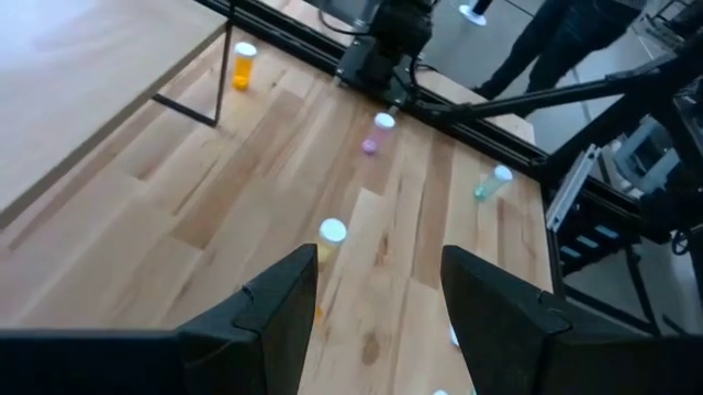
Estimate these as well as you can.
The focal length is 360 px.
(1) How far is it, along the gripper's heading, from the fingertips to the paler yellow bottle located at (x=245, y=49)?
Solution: Around 411 millimeters.
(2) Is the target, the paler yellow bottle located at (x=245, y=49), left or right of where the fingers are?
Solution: Left.
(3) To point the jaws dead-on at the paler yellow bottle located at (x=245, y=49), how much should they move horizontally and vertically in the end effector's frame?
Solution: Left: 155 millimeters and up: 83 millimeters.
